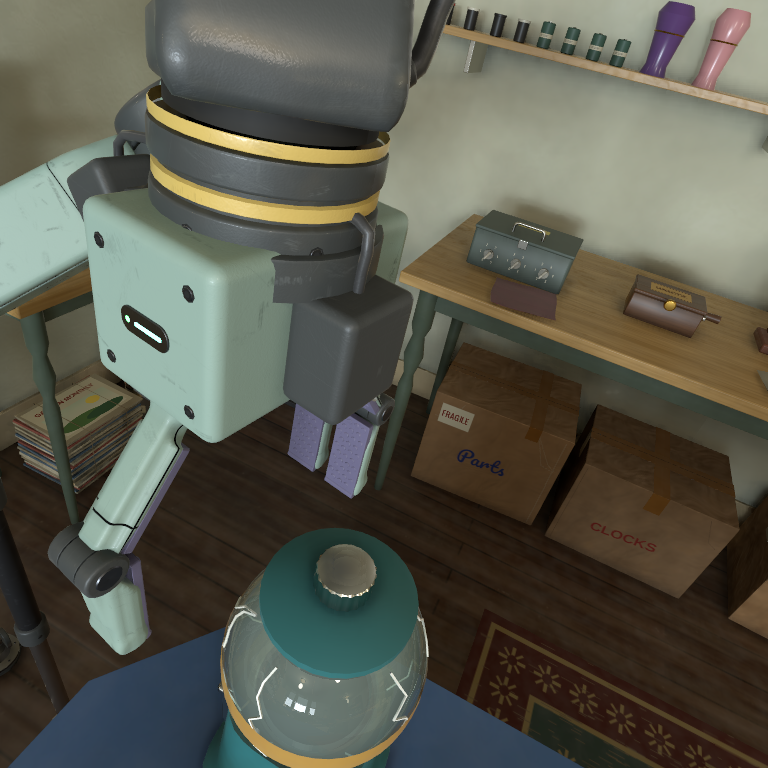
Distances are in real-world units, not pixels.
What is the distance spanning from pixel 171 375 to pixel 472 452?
1665mm

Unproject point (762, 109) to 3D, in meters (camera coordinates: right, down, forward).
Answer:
(0.894, -0.648, 1.279)

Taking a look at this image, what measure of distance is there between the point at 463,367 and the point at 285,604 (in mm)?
1591

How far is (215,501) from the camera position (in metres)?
1.659

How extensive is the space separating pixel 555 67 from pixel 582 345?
889 millimetres

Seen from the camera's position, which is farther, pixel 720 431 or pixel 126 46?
pixel 720 431

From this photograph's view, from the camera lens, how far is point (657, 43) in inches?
52.70

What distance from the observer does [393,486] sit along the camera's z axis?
1853mm

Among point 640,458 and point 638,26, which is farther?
point 640,458

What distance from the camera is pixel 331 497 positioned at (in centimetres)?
176.1

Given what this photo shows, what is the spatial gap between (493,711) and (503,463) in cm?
69.6

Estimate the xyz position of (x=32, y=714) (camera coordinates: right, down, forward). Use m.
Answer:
(-0.734, 0.691, 1.132)

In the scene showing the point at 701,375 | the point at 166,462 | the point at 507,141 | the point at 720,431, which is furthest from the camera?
the point at 720,431

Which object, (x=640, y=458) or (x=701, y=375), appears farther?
(x=640, y=458)

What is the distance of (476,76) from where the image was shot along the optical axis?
165.7 cm

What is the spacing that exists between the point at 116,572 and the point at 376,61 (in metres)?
0.157

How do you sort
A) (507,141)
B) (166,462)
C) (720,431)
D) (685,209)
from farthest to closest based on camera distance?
(720,431) > (507,141) > (685,209) > (166,462)

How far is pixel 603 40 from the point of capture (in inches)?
53.79

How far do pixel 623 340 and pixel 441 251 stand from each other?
0.532m

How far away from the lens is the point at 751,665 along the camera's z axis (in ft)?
5.113

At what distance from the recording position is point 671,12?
129.0 centimetres

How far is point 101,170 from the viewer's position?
0.179 metres

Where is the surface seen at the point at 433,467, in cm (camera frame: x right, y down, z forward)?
(16.9, 28.5, 185.0)
